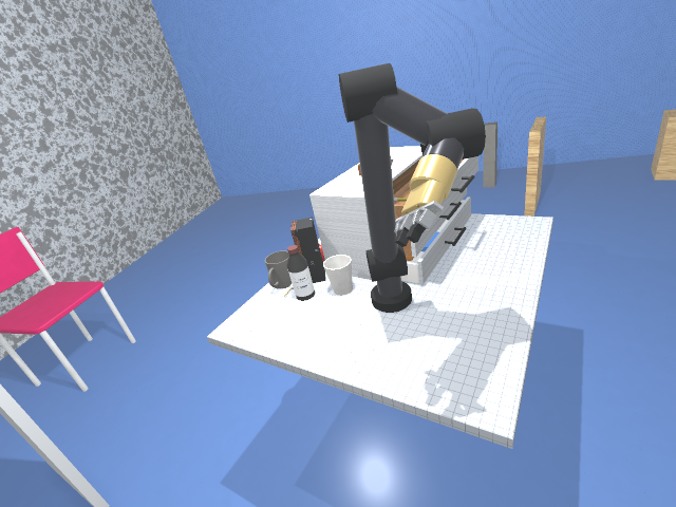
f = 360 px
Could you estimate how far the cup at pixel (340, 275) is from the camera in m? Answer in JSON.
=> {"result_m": 1.04}
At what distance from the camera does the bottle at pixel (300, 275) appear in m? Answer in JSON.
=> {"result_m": 1.05}
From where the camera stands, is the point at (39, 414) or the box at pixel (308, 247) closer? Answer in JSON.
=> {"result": "box at pixel (308, 247)"}
